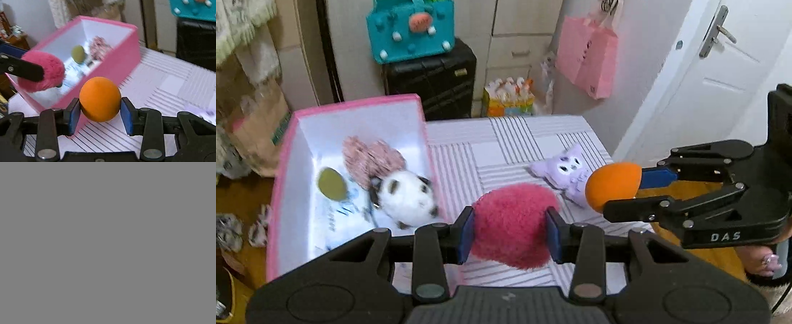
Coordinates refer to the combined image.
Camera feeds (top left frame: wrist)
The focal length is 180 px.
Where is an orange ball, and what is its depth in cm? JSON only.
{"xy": [100, 99], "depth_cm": 13.8}
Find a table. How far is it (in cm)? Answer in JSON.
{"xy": [186, 87], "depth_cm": 37.0}
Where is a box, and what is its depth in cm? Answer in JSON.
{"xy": [114, 58], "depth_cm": 37.0}
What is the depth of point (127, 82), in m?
0.425
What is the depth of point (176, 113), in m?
0.327
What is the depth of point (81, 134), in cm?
34.0
